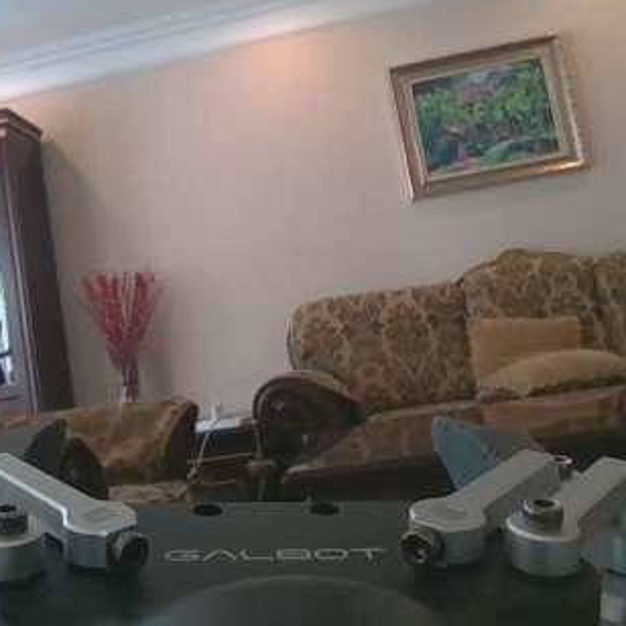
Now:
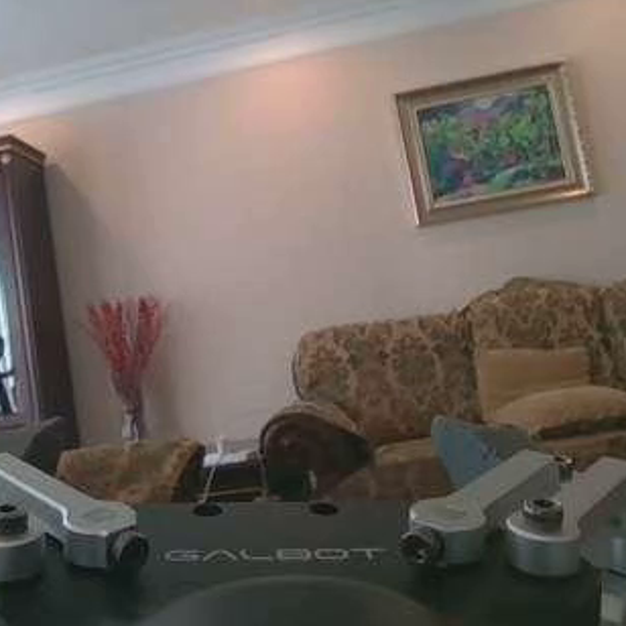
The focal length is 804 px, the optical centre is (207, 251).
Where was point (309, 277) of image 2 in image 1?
[305, 250]
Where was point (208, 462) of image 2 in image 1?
[202, 427]
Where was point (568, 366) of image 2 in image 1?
[561, 334]
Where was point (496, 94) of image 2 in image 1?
[491, 68]
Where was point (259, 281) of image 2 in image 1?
[254, 254]
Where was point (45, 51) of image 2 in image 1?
[42, 26]
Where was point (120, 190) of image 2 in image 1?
[117, 165]
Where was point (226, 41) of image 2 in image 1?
[222, 17]
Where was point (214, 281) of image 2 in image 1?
[210, 255]
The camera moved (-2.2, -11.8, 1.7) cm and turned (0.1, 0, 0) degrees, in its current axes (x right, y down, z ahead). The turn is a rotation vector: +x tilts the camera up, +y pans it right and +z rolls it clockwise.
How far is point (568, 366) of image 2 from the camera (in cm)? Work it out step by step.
Match in image 1: (561, 334)
Lens distortion: small
Corrected for the turn = (561, 334) rotated by (-0.1, 0, 0) degrees = (561, 335)
Disparity in y = 335 − 366 = -31 px
Pixels from centre = 335 − 251 = 84 px
Depth = (focal length × move down − pixels from centre × move ahead) / disparity = (804 × (-11.8) − 84 × 1.7) / (-31) = (-9487.2 − 142.8) / (-31) = -9630 / (-31) = 310.6 cm
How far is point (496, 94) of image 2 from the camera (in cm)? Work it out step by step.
Match in image 1: (491, 68)
Lens distortion: small
Corrected for the turn = (491, 68) rotated by (-0.1, 0, 0) degrees = (491, 69)
Disparity in y = 69 − 94 = -25 px
Pixels from centre = 69 − 251 = -182 px
Depth = (focal length × move down − pixels from centre × move ahead) / disparity = (804 × (-11.8) − (-182) × 1.7) / (-25) = (-9487.2 − (-309.4)) / (-25) = -9177.8 / (-25) = 367.1 cm
